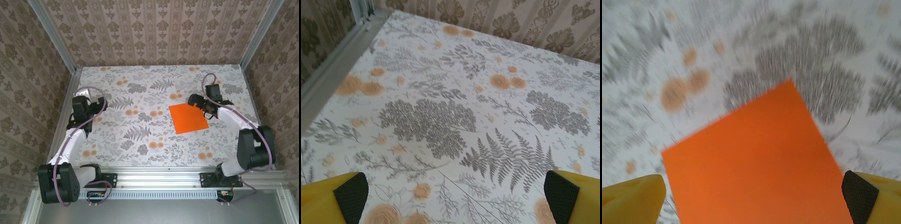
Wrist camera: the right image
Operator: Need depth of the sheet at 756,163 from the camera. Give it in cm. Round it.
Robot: Depth: 19 centimeters.
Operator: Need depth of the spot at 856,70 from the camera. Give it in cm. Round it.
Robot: Depth: 17 centimeters.
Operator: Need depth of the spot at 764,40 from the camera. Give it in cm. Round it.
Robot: Depth: 21 centimeters.
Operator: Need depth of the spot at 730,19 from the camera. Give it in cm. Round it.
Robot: Depth: 23 centimeters.
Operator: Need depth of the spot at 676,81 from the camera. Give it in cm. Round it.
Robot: Depth: 25 centimeters.
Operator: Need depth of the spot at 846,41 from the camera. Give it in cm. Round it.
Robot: Depth: 18 centimeters.
